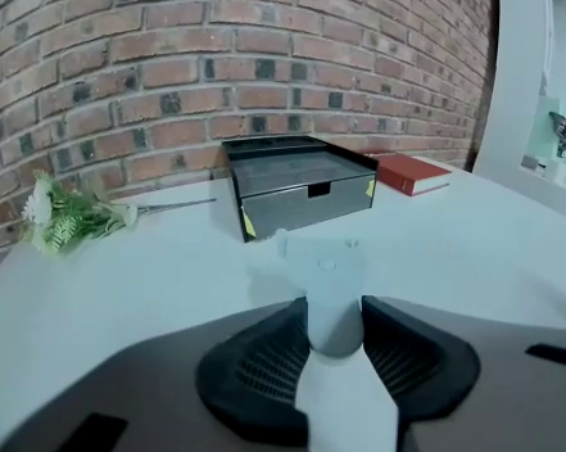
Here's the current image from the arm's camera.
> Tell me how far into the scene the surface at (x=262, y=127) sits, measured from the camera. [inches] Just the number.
16.0
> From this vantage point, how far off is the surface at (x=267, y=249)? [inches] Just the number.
9.1
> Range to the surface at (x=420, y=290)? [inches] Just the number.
6.2
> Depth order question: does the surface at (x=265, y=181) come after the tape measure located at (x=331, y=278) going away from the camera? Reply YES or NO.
YES
